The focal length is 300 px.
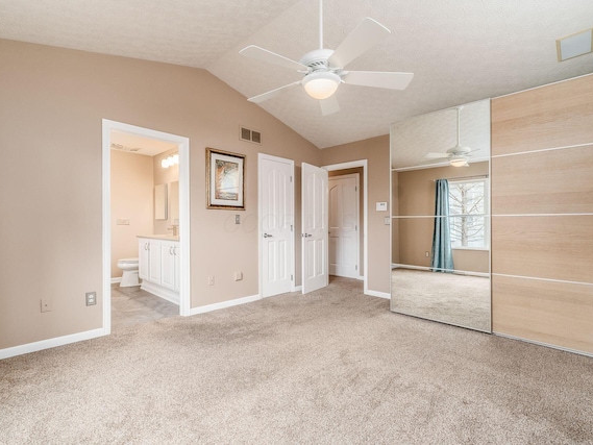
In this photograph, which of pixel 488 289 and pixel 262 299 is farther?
pixel 262 299

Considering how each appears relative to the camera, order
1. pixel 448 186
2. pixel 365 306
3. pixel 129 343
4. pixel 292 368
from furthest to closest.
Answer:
pixel 365 306 > pixel 448 186 > pixel 129 343 > pixel 292 368

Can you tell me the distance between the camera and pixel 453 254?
335 cm

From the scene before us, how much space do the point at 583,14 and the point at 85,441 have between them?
171 inches

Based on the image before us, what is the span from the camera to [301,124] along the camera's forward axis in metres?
4.66

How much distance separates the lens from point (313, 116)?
4355mm

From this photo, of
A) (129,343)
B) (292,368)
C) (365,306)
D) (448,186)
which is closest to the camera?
(292,368)

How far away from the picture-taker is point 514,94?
2951mm

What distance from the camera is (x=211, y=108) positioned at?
379 cm

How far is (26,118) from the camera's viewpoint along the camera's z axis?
250 centimetres

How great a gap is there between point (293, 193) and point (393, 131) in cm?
179

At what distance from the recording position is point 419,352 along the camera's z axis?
2607mm

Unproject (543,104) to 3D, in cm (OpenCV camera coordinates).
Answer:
(228, -109, 280)

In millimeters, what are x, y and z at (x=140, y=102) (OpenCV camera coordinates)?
(-1693, -1297, 3157)

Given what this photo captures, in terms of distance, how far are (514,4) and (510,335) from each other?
9.44 ft

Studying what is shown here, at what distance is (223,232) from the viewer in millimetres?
3920

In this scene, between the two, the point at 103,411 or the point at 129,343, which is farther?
the point at 129,343

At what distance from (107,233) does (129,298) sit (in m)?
1.83

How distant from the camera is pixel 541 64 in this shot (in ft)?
9.29

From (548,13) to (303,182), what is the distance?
3.09 m

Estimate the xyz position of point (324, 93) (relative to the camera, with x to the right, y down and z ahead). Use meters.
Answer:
(0.18, -0.84, 1.93)

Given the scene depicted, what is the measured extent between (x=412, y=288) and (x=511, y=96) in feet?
7.45

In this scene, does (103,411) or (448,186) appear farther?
(448,186)
